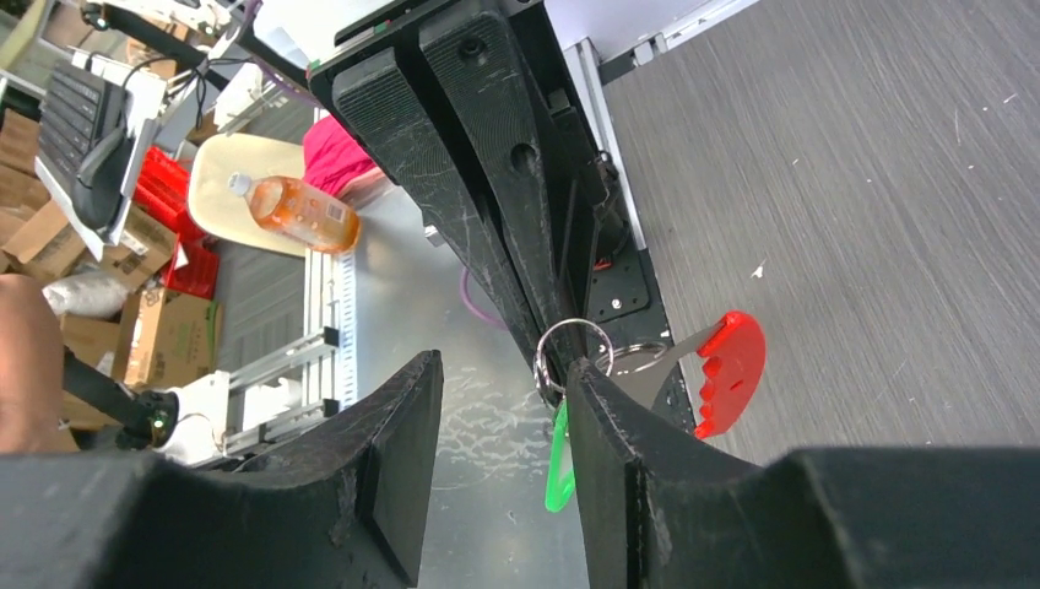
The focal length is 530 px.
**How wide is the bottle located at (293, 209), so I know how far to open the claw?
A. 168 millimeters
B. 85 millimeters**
B.

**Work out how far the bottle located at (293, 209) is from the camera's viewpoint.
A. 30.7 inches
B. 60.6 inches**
A.

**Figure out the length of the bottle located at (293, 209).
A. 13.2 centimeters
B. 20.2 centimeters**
B.

